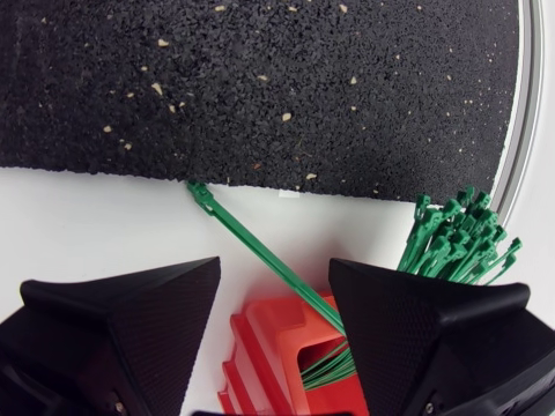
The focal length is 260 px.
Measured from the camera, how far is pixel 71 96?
3.20 inches

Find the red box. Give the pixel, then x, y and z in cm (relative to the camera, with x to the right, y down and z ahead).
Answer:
(265, 335), at (-0.7, 7.3, 13.8)

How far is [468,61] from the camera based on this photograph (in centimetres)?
16.3

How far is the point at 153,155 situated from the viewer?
0.360 ft

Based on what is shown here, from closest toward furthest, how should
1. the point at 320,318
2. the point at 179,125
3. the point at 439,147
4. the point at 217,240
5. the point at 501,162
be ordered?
the point at 179,125
the point at 320,318
the point at 217,240
the point at 439,147
the point at 501,162

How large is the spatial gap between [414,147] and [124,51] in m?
0.19

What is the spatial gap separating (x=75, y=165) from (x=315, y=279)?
183mm

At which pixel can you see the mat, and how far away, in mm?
(243,80), 111 mm

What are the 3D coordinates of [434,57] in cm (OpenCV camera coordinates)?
(11.7, -11.1, 14.6)

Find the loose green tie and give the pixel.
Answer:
(254, 250)

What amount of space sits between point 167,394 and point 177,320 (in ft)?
0.09

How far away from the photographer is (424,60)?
144 mm

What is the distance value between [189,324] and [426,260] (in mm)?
110

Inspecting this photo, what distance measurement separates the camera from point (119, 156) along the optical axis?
103 millimetres

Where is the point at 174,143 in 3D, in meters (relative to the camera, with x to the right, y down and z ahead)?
(-0.048, -0.029, 0.112)

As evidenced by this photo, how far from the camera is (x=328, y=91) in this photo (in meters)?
0.13

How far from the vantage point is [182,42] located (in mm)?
92

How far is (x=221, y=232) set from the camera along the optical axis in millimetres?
154

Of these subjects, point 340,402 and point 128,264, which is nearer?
point 128,264

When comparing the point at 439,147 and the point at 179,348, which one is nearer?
the point at 179,348
